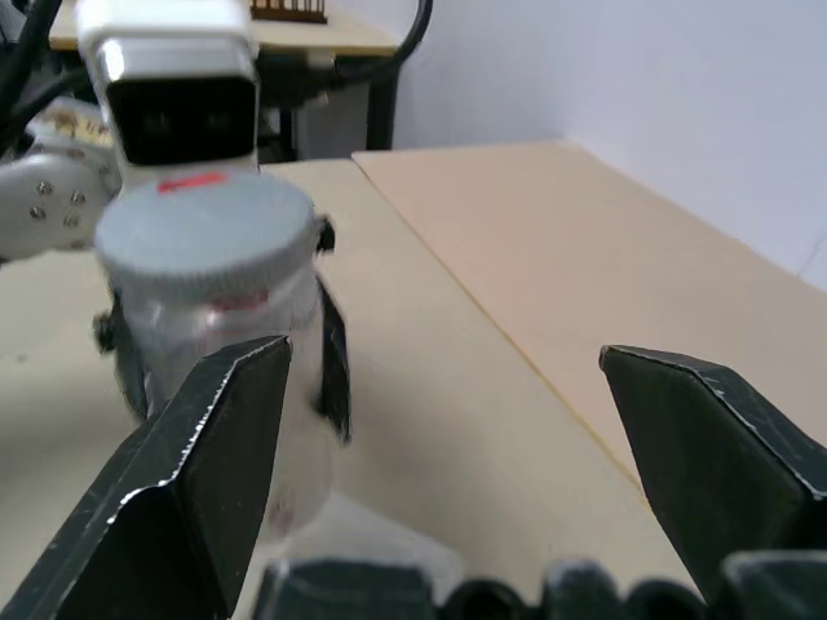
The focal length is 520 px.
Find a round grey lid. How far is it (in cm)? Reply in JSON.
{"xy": [211, 235], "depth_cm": 11.2}
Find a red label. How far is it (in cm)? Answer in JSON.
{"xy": [213, 177], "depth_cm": 14.0}
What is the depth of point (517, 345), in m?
0.415
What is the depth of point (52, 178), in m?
0.208
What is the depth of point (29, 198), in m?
0.208
